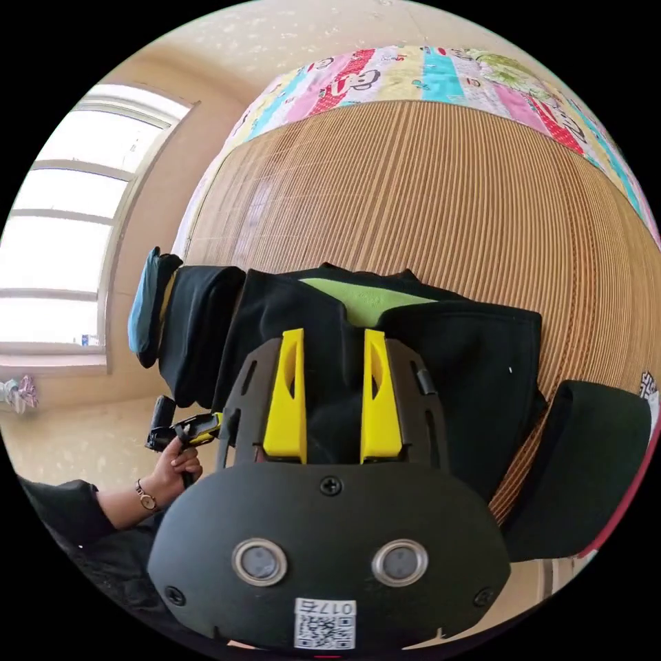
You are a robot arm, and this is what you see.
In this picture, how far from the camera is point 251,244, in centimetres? Roughly 43.8 cm
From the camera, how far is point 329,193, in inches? Roughly 12.5 in
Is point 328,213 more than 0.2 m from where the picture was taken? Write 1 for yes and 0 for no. 1
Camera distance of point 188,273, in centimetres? Roughly 49.4 cm
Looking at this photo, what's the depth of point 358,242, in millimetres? Roughly 291 mm
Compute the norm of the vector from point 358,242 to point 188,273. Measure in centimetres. Roughly 54.6 cm
